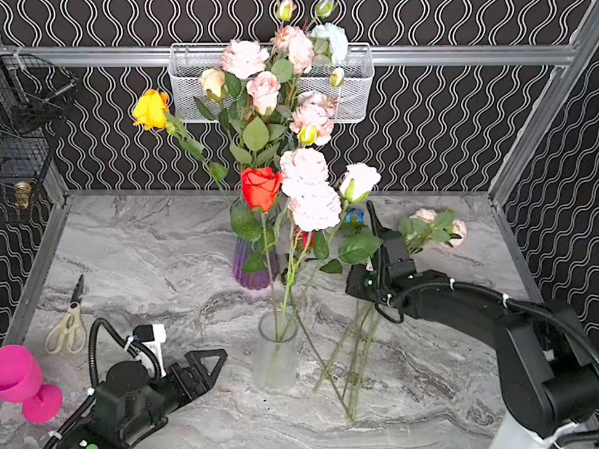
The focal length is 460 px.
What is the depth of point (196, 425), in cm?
85.7
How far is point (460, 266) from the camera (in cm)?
108.6
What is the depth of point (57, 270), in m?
1.07
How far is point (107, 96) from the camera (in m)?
1.05
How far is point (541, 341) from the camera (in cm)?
54.7
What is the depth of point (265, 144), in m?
0.80
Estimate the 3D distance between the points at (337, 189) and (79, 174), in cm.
80.7
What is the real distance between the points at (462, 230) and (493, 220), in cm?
14.5
